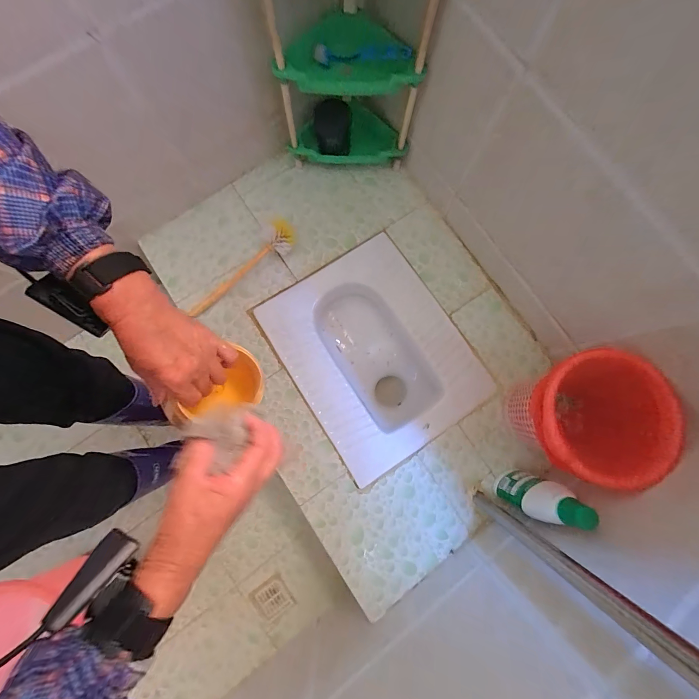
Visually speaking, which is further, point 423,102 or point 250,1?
point 423,102

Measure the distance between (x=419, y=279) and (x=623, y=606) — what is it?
697mm

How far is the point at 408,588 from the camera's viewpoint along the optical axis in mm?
700

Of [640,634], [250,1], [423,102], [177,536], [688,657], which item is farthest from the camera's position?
[423,102]

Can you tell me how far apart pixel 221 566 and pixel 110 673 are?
751 mm

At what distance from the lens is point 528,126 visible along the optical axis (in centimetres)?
63.6

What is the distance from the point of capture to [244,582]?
0.840 m

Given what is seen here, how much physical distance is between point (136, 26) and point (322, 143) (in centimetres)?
45.2

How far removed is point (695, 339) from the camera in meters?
0.502

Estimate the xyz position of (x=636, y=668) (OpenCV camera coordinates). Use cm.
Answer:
(30.9, 34.3, 33.9)

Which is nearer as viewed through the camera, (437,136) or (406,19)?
(406,19)

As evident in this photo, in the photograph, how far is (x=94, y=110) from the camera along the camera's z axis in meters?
0.825

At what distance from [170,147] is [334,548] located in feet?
3.846

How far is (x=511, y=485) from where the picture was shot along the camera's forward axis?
0.686m

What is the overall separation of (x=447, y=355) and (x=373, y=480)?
353 mm

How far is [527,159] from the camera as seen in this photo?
68.2 cm

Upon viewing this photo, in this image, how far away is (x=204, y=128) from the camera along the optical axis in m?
0.887

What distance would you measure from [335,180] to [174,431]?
34.97 inches

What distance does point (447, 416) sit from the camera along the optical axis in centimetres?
82.0

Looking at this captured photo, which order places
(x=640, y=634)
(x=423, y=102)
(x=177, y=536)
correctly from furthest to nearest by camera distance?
1. (x=423, y=102)
2. (x=640, y=634)
3. (x=177, y=536)

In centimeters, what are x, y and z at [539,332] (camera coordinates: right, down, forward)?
(47.8, -4.3, 79.1)

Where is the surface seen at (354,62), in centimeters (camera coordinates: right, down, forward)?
(1.1, -66.2, 72.5)

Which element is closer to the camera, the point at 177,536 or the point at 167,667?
the point at 177,536
